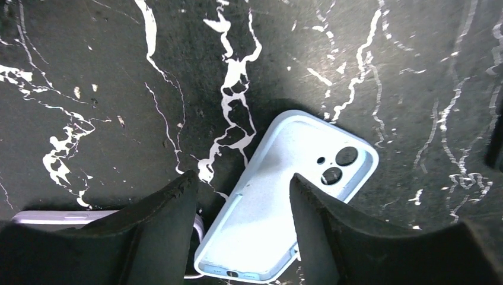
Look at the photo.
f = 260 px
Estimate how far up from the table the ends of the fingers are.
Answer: 1.0 inches
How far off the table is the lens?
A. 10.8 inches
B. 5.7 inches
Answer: B
